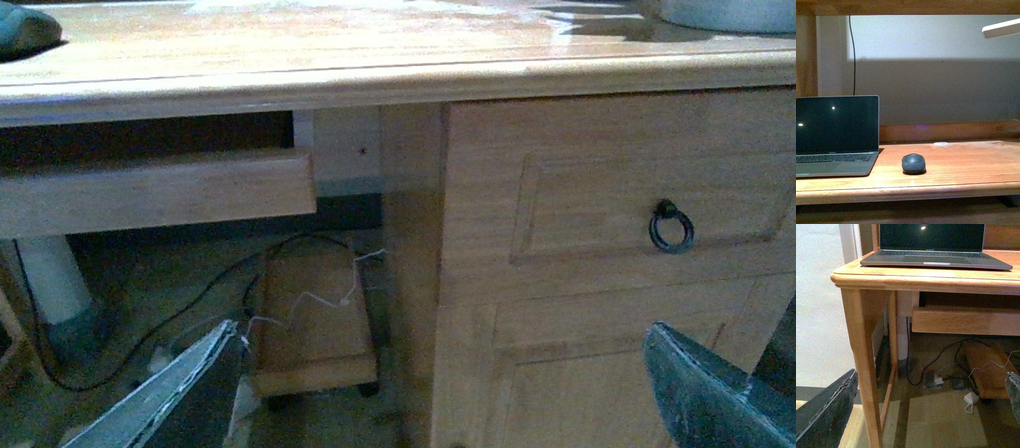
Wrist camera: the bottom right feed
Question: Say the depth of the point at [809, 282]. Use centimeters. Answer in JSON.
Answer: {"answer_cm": 63.9}

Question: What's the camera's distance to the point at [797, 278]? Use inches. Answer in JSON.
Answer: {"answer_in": 25.0}

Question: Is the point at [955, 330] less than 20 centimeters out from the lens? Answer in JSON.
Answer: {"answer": false}

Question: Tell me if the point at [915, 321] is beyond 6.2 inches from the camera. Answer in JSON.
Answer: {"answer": true}

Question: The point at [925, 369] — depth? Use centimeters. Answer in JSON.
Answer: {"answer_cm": 126.0}

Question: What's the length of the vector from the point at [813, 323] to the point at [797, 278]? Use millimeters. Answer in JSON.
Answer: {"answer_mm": 167}

